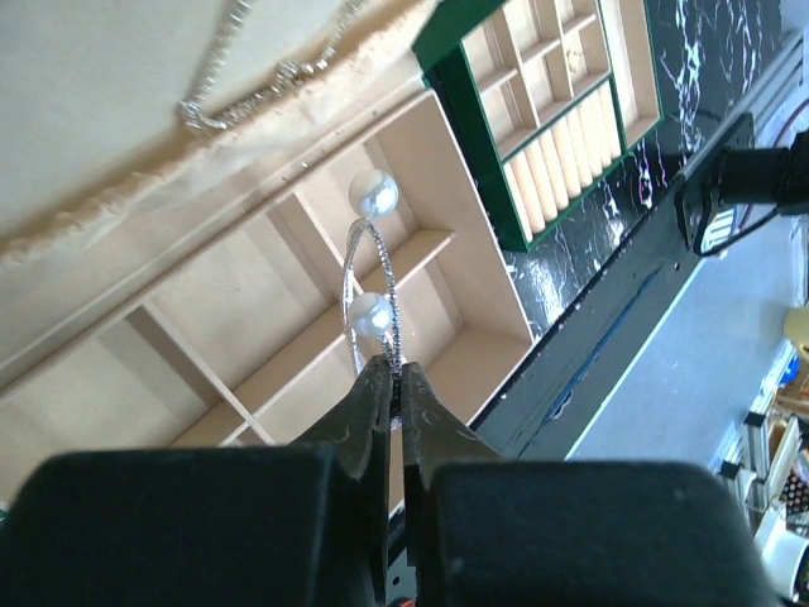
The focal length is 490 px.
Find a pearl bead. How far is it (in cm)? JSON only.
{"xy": [372, 190], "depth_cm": 14.7}
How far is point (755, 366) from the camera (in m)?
0.80
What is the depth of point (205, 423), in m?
0.23
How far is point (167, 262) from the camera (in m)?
0.17
